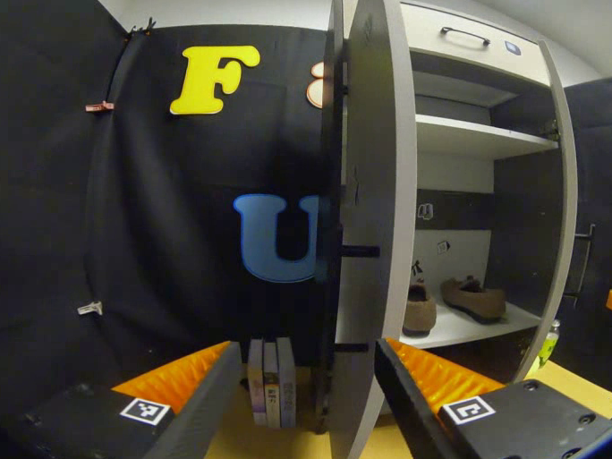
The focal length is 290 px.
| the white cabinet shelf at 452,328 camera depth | 0.524 m. |
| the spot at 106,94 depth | 0.760 m. |
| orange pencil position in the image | Not in view. |
